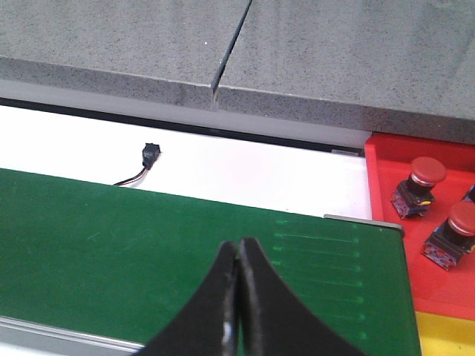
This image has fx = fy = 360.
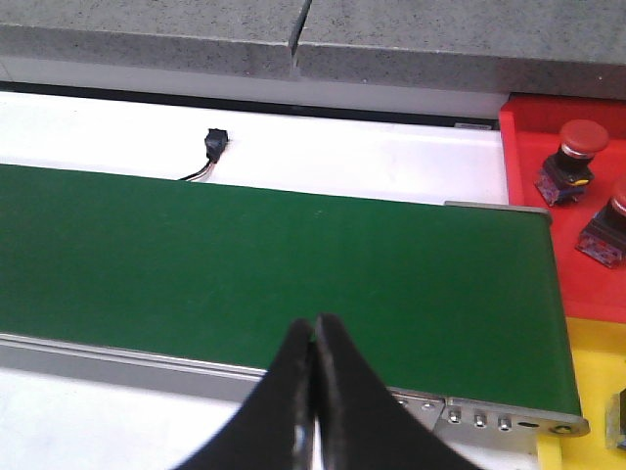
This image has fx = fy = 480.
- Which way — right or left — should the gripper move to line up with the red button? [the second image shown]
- Right.
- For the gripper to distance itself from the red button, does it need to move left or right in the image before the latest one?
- Left.
